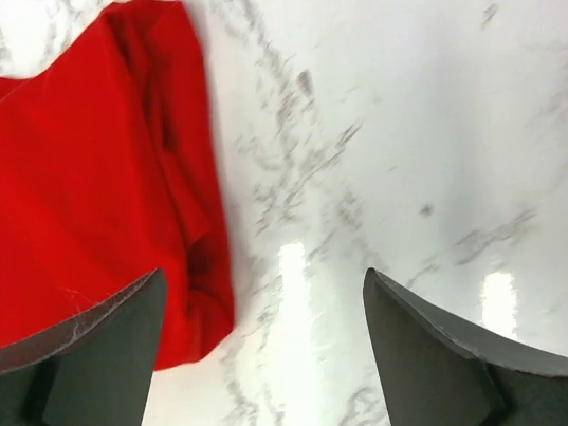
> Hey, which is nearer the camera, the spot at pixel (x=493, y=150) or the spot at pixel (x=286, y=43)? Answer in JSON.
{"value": "spot at pixel (x=493, y=150)"}
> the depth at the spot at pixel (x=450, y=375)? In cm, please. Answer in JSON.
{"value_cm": 8.1}
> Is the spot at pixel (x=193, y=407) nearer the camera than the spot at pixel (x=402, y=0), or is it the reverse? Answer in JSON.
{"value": "spot at pixel (x=402, y=0)"}
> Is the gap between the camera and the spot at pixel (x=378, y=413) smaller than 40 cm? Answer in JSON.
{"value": true}
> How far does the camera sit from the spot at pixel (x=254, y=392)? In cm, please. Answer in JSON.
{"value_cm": 24.0}
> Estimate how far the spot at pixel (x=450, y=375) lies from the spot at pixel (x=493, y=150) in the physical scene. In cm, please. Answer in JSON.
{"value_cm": 14.8}
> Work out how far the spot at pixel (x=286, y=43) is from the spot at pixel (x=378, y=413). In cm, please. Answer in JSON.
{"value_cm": 20.8}
